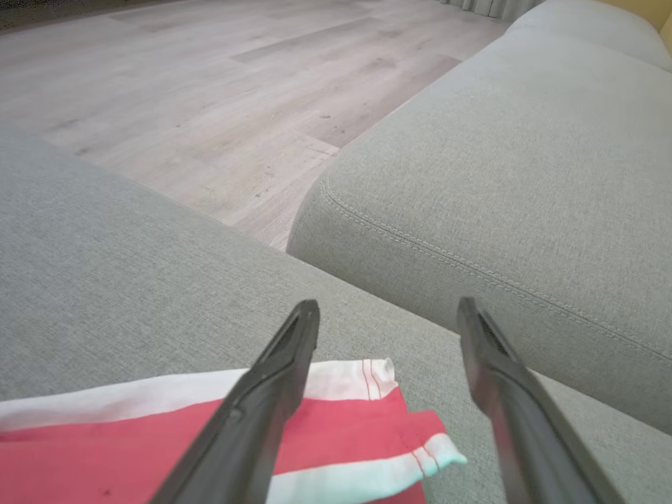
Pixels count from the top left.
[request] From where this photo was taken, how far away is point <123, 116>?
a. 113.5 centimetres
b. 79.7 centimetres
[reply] a. 113.5 centimetres
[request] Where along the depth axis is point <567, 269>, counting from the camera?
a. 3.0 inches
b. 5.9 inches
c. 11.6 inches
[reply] c. 11.6 inches
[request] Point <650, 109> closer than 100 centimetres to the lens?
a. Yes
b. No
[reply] a. Yes
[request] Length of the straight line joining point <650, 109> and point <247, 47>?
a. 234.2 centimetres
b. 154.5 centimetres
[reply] b. 154.5 centimetres
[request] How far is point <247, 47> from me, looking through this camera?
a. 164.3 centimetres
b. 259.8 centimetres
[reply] a. 164.3 centimetres
